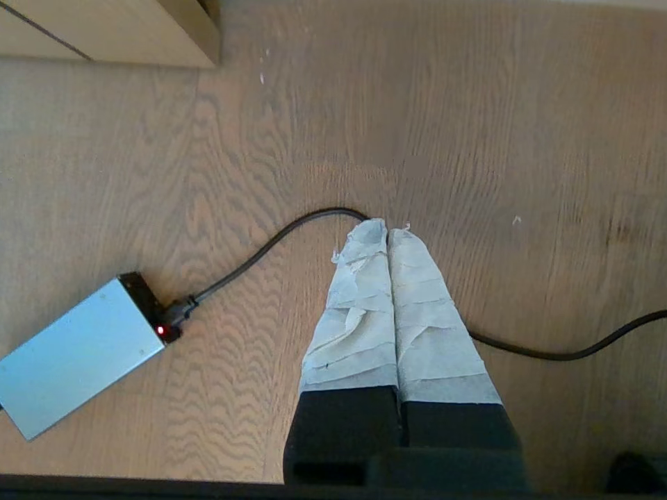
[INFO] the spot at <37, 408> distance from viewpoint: 0.566 m
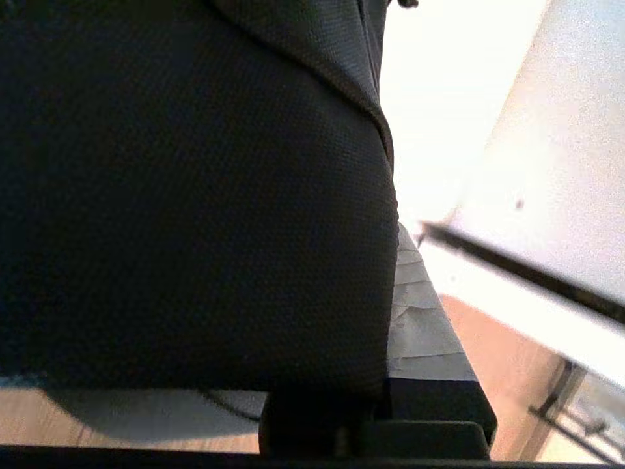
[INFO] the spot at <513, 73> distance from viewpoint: 0.635 m
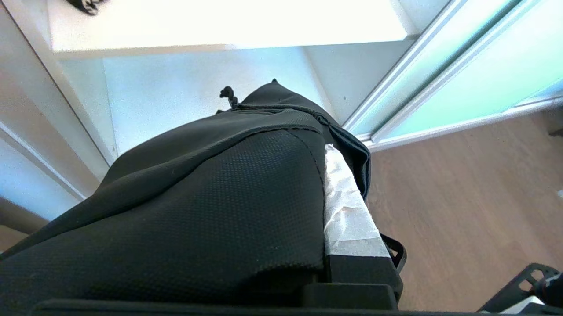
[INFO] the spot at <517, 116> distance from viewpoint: 1.638 m
